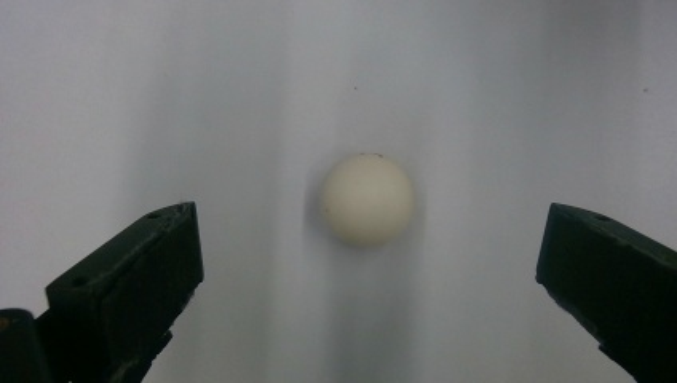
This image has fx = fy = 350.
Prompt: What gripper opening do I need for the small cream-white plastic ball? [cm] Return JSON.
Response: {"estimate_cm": 4.0}

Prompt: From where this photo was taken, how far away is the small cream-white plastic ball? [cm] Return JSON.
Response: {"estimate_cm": 13.3}

